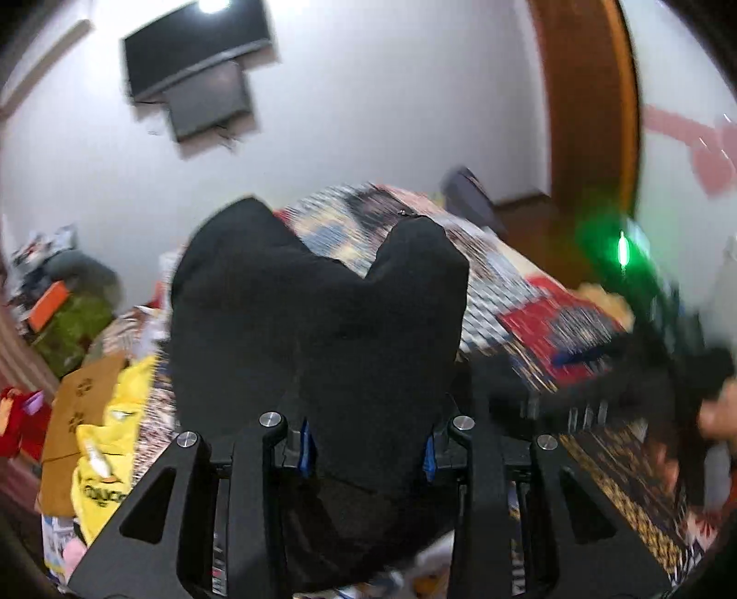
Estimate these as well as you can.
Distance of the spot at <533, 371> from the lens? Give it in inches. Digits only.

11.2

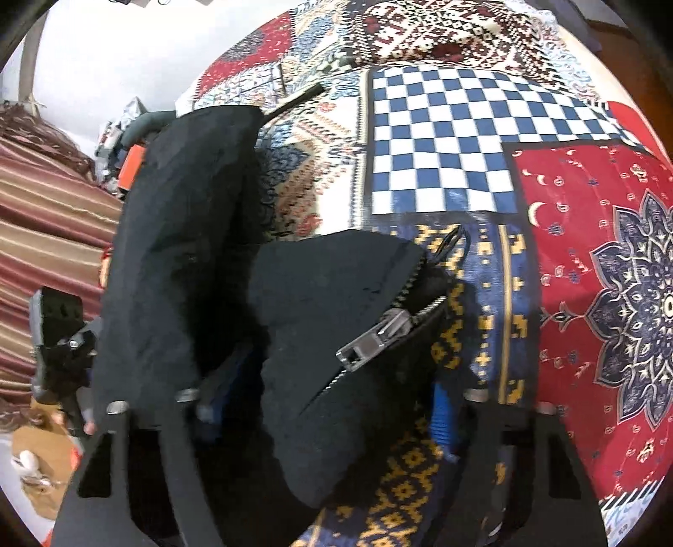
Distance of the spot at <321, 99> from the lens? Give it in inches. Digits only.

7.3

